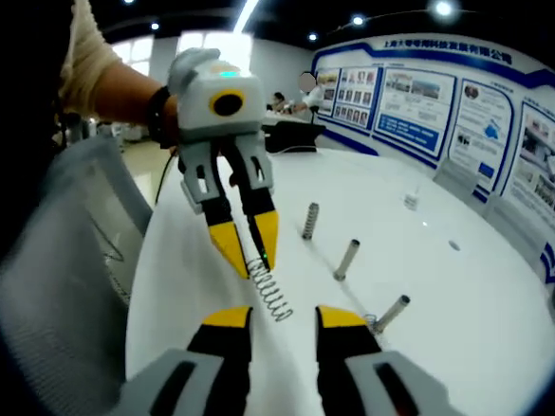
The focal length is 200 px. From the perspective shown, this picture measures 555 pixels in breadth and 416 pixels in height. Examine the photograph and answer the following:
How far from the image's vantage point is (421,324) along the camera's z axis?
16.5 centimetres

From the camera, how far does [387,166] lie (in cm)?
84.1

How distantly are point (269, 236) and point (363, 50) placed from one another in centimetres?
374.2

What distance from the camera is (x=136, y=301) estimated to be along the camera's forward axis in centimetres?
15.4

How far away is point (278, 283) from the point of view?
0.213 metres

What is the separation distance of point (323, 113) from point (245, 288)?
166.94 inches

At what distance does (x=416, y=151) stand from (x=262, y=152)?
2499 mm

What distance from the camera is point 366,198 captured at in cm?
45.5

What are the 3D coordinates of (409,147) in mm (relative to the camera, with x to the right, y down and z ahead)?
(1628, -772, 2013)

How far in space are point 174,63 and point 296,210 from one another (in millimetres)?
298

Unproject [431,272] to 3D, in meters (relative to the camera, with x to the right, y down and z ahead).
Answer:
(0.255, 0.106, 0.247)

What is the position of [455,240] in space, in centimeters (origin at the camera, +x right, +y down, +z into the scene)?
(44.5, 7.7, 34.6)

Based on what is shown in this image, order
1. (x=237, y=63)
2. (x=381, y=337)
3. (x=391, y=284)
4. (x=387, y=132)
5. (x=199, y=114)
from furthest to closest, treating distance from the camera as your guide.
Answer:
1. (x=237, y=63)
2. (x=387, y=132)
3. (x=391, y=284)
4. (x=381, y=337)
5. (x=199, y=114)

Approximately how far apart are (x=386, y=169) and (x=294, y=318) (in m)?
0.818

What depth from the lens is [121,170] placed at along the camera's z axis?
23.5cm

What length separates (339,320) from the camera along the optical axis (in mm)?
87

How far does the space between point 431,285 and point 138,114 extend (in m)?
0.487

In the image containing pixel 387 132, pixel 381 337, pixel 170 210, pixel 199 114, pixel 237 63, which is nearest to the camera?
pixel 199 114

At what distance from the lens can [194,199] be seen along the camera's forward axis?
0.489ft

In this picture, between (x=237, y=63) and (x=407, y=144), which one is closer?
(x=407, y=144)

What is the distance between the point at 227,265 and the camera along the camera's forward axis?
226 millimetres

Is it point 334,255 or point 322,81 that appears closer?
point 334,255

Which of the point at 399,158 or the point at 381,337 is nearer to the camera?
the point at 381,337
